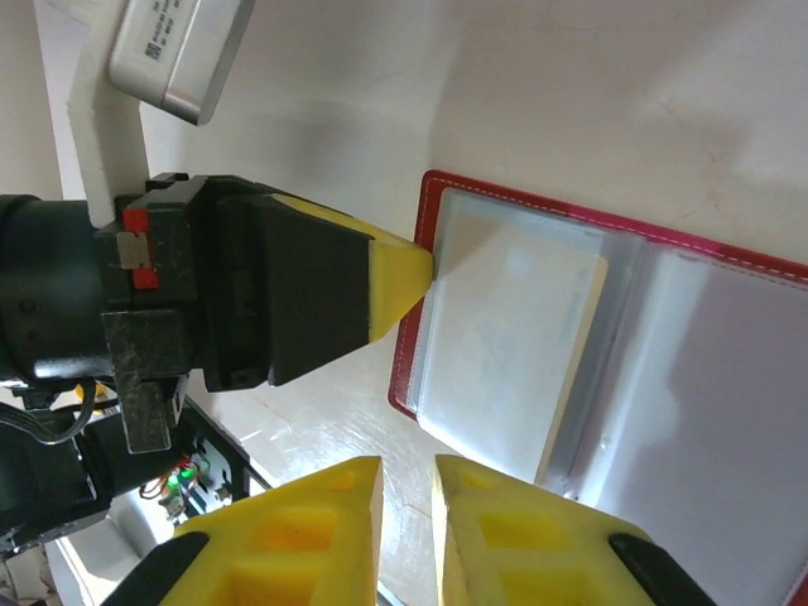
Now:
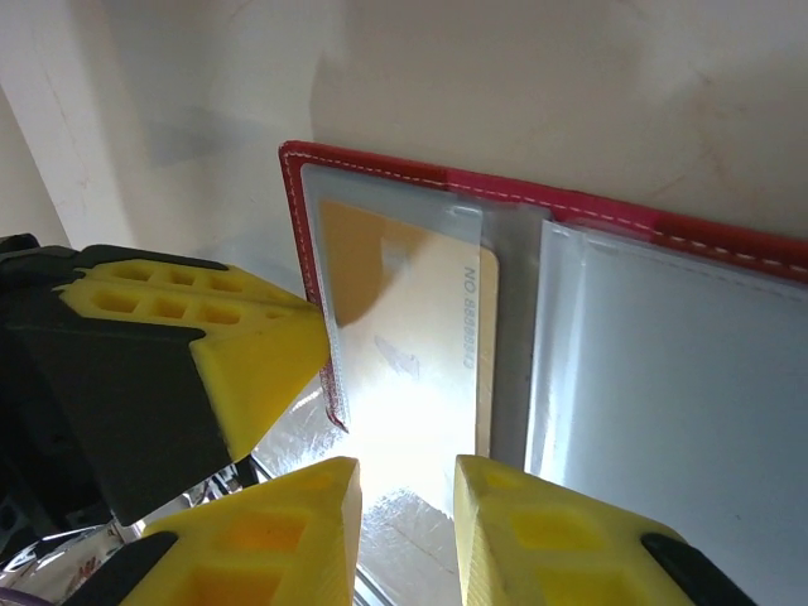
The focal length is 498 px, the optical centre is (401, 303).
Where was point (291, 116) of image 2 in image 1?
[431, 157]
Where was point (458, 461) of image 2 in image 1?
on the gripper
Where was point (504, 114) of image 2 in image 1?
[621, 175]
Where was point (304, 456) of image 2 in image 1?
[335, 452]
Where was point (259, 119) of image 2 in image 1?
[396, 155]
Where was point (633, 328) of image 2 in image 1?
[695, 314]
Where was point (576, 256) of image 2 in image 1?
[663, 266]
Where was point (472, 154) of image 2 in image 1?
[590, 198]
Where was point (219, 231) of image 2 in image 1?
hidden
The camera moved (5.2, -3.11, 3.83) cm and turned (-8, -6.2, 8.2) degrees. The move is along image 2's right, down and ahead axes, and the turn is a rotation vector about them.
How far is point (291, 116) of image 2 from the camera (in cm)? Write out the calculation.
Same point in image 1: (431, 157)
Lens distortion: small
Corrected for the turn = (431, 157) rotated by (8, 6.2, -8.2) degrees = (461, 69)
Parallax in x = 461 - 291 = 170 px
Pixels from centre = 461 - 401 = 60 px
Depth = (focal length · move right - pixels from centre · move ahead) / parallax = (498 · 5.2 - 60 · 3.83) / 170 = (2589.6 - 229.8) / 170 = 2359.8 / 170 = 13.9 cm
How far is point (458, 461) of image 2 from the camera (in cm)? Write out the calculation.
Same point in image 1: it moves with the camera, so can't triangulate
Depth ≈ 8.7 cm
